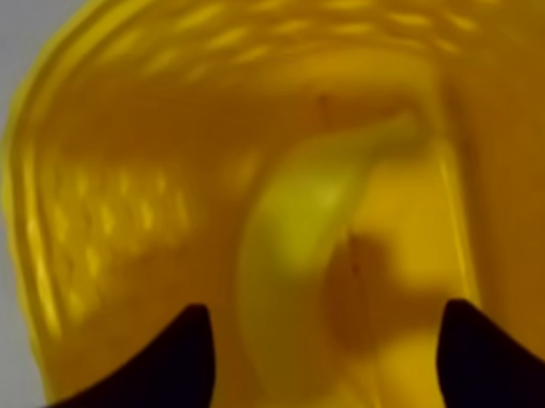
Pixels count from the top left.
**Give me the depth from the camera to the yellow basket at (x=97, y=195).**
19.2 cm

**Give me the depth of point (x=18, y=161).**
16.7 cm

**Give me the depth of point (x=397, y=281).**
22.4 cm

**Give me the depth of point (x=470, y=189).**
20.8 cm

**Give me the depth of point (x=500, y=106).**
18.2 cm

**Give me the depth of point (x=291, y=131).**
22.9 cm

